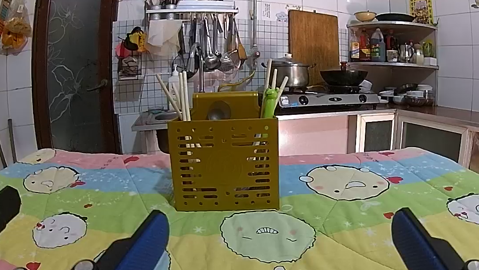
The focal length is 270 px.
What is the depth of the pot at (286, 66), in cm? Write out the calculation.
Real size ≈ 22.2 cm
Edge pixels: (271, 66), (309, 76)
Size in pixels = sqrt((309 - 271)^2 + (76 - 66)^2) = 39 px
Distance = focal length * real size / size in pixels = 270 * 22.2 / 39 = 153.7 cm
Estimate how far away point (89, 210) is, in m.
0.327
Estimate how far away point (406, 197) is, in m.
0.371
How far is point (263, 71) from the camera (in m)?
1.830
